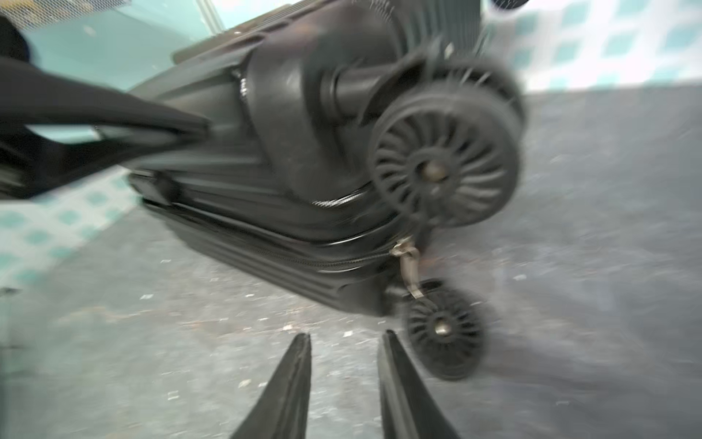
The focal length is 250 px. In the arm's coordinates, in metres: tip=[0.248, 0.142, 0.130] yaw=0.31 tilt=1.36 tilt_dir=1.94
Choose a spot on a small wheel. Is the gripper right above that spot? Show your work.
Small wheel: pixel (442, 322)
Where the gripper would land: (397, 435)
Error right in the picture ≈ 0.047 m
Error up in the picture ≈ 0.055 m
Picture right, in the arm's axes = (cos(yaw), sin(yaw)) = (cos(0.31), sin(0.31)) = (0.952, 0.305)
Picture up, in the arm's axes = (-sin(yaw), cos(yaw)) = (-0.305, 0.952)
Move = error right · picture right + error up · picture up = 0.047 · (0.952, 0.305) + 0.055 · (-0.305, 0.952) = (0.028, 0.067) m
New position = tip + move = (0.248, 0.142) + (0.028, 0.067) = (0.276, 0.209) m
Distance to move = √(0.028² + 0.067²) = 0.073 m
Lined up (within 0.02 m)? 0.073 ≥ 0.02, so no
